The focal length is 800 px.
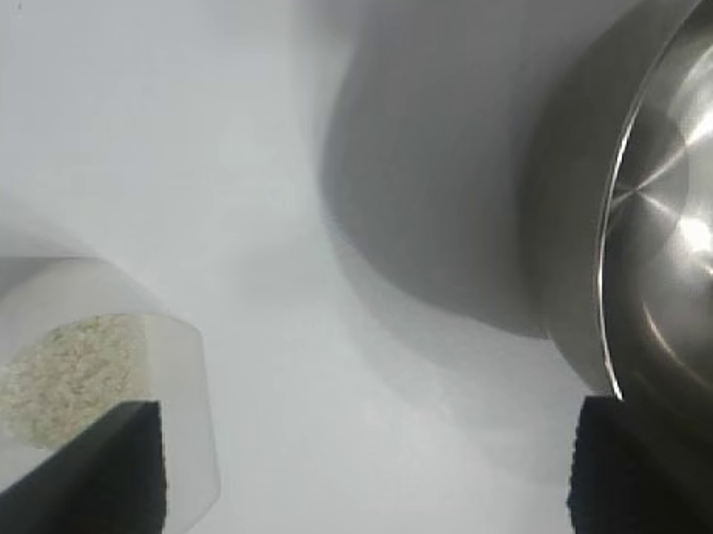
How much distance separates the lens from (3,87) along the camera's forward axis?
258 millimetres

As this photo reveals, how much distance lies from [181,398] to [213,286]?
0.043 meters

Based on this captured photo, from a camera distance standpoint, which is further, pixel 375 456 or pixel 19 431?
pixel 375 456

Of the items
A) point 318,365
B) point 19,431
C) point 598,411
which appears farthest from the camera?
point 318,365

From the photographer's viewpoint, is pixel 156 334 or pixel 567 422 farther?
pixel 567 422

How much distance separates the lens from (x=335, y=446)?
1.135 ft

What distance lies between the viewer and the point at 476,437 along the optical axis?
38.4cm

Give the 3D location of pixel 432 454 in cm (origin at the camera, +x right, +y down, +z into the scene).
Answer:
(3.6, 8.8, 37.3)

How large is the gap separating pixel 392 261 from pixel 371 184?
35mm

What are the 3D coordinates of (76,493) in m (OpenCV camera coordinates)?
(-0.032, 0.026, 0.092)

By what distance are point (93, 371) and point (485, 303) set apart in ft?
0.592

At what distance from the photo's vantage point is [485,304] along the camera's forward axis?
0.368 metres

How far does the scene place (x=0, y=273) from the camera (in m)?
0.267

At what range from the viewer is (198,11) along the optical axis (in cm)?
28.1

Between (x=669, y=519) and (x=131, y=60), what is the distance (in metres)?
0.237

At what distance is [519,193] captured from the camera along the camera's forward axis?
0.360 metres

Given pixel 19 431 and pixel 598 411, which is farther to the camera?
pixel 19 431

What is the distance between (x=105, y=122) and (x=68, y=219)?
0.035m

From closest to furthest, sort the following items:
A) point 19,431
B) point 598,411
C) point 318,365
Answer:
point 598,411 → point 19,431 → point 318,365

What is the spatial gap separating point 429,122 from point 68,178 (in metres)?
0.143

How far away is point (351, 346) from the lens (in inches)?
13.31

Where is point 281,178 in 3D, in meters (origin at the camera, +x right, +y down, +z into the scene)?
(-0.028, -0.034, 0.305)

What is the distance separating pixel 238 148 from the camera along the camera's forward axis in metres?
0.297
